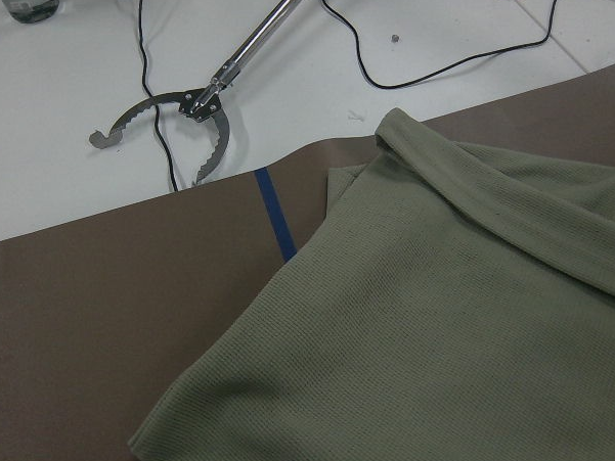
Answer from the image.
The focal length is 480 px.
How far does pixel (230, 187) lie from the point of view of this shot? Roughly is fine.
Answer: About 0.36m
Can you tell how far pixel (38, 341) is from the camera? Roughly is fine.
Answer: About 0.30m
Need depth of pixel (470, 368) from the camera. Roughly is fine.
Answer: About 0.28m
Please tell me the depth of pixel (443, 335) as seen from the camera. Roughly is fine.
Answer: About 0.29m
